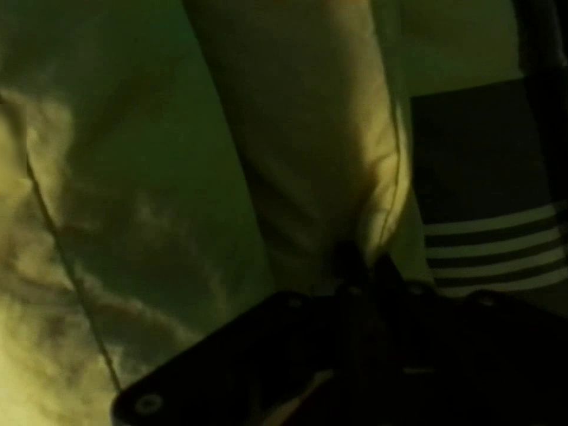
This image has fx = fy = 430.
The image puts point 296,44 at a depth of fourteen centimetres.
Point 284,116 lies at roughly fifteen centimetres from the camera.
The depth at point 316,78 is fourteen centimetres.
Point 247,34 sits fourteen centimetres from the camera.
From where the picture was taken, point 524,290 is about twenty-two centimetres away.
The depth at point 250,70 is fourteen centimetres.
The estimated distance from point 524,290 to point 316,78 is sixteen centimetres.
